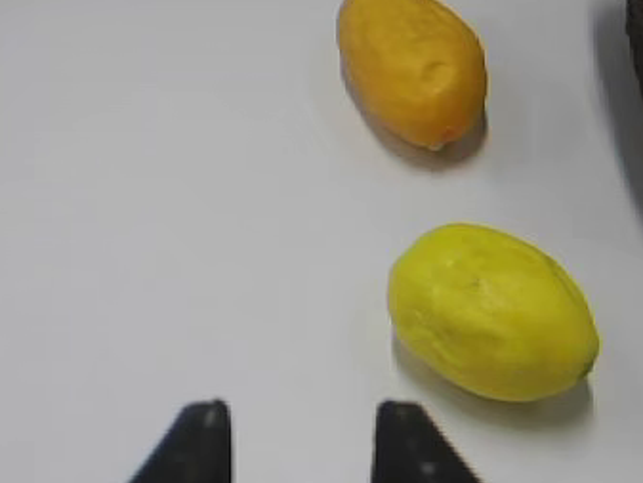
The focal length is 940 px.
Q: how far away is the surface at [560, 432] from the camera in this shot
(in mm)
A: It's roughly 361 mm from the lens.
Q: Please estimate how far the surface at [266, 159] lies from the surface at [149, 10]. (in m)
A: Just about 0.14 m.
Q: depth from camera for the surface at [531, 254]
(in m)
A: 0.35 m or so.
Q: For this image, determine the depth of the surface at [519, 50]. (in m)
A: It's roughly 0.50 m from the lens.
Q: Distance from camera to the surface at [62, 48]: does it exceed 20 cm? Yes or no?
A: Yes
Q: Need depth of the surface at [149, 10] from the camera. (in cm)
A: Its depth is about 53 cm.
